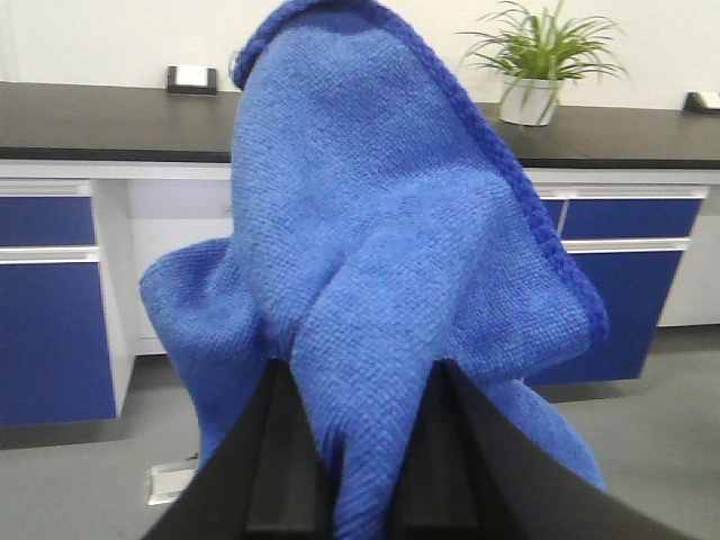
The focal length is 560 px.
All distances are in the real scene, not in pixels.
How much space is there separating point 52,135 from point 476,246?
1271mm

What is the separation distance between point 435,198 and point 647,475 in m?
1.663

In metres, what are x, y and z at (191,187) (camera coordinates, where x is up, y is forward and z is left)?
(0.185, 1.541, 0.457)

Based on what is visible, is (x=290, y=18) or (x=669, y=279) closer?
(x=290, y=18)

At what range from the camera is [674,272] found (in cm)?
159.6

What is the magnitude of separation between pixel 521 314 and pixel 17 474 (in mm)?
1547

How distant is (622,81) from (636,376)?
1.040 m

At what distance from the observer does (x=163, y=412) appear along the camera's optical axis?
1.575 metres

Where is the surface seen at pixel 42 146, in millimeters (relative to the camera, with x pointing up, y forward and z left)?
(209, 1090, 611)

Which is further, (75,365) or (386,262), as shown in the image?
(75,365)

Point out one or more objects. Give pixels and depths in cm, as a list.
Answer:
- black benchtop (91,118): 133.9 cm
- blue cloth (383,259): 11.4 cm

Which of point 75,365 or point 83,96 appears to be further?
point 83,96

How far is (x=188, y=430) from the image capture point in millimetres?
1515

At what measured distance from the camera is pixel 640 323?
1656 millimetres

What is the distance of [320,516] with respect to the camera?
76 mm

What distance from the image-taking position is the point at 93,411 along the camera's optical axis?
4.562ft

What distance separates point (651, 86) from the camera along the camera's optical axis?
205.2 cm

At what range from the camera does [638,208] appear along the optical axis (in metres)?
1.471
